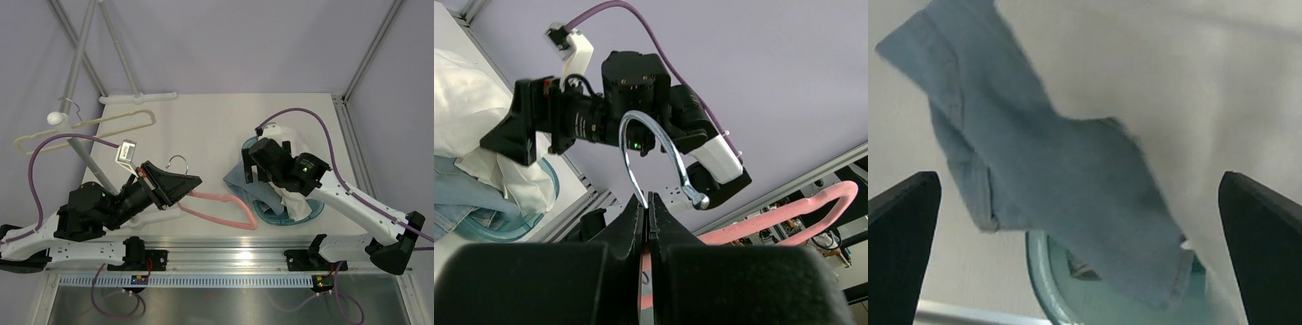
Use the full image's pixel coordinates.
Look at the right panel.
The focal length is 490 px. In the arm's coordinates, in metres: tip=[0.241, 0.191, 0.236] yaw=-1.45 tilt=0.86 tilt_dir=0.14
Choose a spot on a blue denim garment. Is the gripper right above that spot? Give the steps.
Blue denim garment: pixel (1042, 153)
Where the gripper would land: (1085, 153)
Error right in the image: about -0.023 m
Error up in the image: about 0.001 m
Image right, in the arm's axes = (cos(yaw), sin(yaw)) = (cos(-1.45), sin(-1.45)) = (0.121, -0.993)
Image up, in the arm's axes = (-sin(yaw), cos(yaw)) = (0.993, 0.121)
Move = error right * image right + error up * image up = -0.023 * (0.121, -0.993) + 0.001 * (0.993, 0.121) = (-0.002, 0.023) m
New position = tip + move = (0.241, 0.191) + (-0.002, 0.023) = (0.239, 0.214) m
Distance to move = sqrt((-0.002)^2 + 0.023^2) = 0.023 m
Lined up (within 0.02 m)? 0.023 >= 0.02, so no
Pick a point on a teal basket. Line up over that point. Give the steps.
Teal basket: pixel (1104, 309)
Where the gripper would land: (1085, 153)
Error right in the image: about 0.011 m
Error up in the image: about -0.097 m
Image right, in the arm's axes = (cos(yaw), sin(yaw)) = (cos(-1.45), sin(-1.45)) = (0.121, -0.993)
Image up, in the arm's axes = (-sin(yaw), cos(yaw)) = (0.993, 0.121)
Move = error right * image right + error up * image up = 0.011 * (0.121, -0.993) + (-0.097) * (0.993, 0.121) = (-0.095, -0.023) m
New position = tip + move = (0.241, 0.191) + (-0.095, -0.023) = (0.146, 0.168) m
Distance to move = sqrt((-0.095)^2 + (-0.023)^2) = 0.098 m
Lined up already (within 0.02 m)? 0.098 >= 0.02, so no
